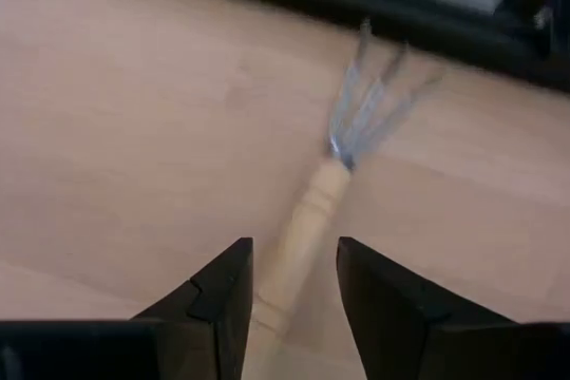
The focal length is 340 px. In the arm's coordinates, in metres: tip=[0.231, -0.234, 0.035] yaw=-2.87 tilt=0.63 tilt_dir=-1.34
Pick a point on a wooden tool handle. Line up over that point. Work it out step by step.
Wooden tool handle: at (290, 260)
Going straight down, the gripper lands at: (284, 259)
Gap right in the image ≈ 0.002 m
Gap up in the image ≈ -0.001 m
Image right, in the arm's axes = (cos(yaw), sin(yaw)) = (cos(-2.87), sin(-2.87)) = (-0.963, -0.268)
Image up, in the arm's axes = (-sin(yaw), cos(yaw)) = (0.268, -0.963)
Move = gap right · image right + gap up · image up = 0.002 · (-0.963, -0.268) + (-0.001) · (0.268, -0.963) = (-0.002, 0.000) m
Target = tip + move = (0.231, -0.234) + (-0.002, 0.000) = (0.229, -0.234) m
Length of the move = √((-0.002)² + 0.000²) = 0.002 m
Lined up before moving (within 0.02 m)? 0.002 < 0.02, so yes
